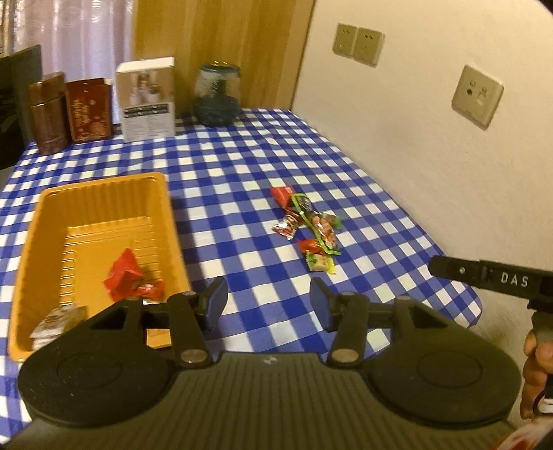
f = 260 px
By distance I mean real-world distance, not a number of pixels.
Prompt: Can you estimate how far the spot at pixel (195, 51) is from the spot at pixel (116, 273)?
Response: 599 mm

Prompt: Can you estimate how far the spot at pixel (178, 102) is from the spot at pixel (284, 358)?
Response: 746 mm

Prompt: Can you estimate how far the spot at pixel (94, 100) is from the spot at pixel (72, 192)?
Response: 300 mm

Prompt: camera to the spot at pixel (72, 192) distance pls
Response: 305 mm

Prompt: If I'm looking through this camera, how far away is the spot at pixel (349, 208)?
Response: 471 mm

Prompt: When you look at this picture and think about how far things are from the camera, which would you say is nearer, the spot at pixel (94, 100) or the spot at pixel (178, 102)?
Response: the spot at pixel (94, 100)

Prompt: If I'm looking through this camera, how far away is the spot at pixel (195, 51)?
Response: 566 mm

